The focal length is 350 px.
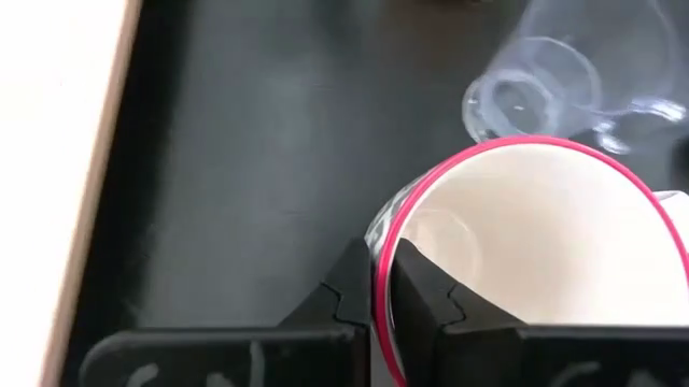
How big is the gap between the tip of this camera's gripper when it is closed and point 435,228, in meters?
0.055

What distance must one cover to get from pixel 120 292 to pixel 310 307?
0.187m

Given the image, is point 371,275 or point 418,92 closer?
point 371,275

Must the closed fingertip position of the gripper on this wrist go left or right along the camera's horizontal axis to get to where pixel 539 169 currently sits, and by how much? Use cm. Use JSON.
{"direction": "right", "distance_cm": 5.4}

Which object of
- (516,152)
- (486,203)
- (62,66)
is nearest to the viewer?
(516,152)

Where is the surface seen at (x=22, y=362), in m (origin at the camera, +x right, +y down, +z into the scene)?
(-0.151, 0.077, 0.161)

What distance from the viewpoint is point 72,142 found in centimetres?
17.3

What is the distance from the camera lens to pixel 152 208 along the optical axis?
0.206 meters

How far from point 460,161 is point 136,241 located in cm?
19.1

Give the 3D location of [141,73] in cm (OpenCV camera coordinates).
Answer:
(-12.8, -7.7, 21.5)

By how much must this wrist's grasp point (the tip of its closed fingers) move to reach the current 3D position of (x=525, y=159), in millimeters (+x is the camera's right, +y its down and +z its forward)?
(48, -31, 2)

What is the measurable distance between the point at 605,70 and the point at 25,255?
0.352m

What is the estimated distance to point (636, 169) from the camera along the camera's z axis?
0.231 meters

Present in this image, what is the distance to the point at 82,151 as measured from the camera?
17.3cm

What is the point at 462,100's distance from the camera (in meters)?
0.228

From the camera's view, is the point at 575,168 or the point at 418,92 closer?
the point at 575,168

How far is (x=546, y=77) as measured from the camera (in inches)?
8.90

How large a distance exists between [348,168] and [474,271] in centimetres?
9.8

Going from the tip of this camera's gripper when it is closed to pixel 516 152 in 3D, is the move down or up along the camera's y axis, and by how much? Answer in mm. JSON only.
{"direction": "up", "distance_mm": 33}

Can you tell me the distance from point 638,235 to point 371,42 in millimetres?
182

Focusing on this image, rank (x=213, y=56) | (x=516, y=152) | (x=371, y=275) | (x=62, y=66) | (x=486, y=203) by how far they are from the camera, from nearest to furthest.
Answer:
(x=371, y=275) < (x=516, y=152) < (x=486, y=203) < (x=62, y=66) < (x=213, y=56)

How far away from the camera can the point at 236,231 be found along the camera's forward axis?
0.680 ft

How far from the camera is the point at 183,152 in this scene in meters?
0.211

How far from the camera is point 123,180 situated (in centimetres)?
20.7

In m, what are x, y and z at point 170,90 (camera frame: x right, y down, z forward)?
(-0.110, -0.066, 0.215)

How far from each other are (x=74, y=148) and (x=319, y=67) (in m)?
0.142

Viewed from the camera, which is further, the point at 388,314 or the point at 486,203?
the point at 486,203
